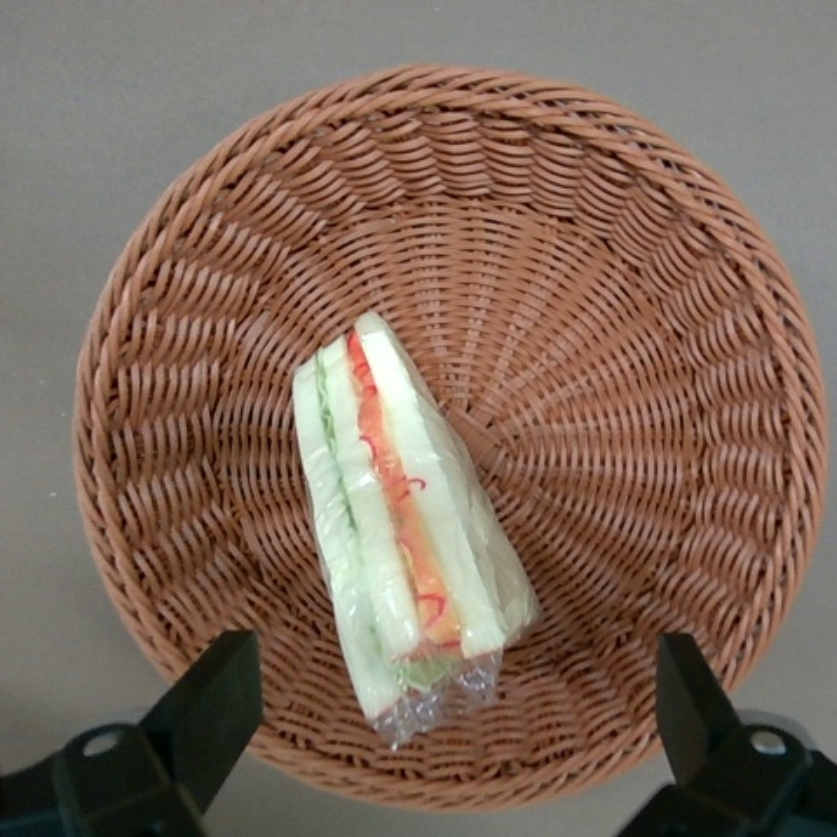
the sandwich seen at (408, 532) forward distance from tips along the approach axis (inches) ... 2
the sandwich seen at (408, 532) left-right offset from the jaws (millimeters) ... left 21
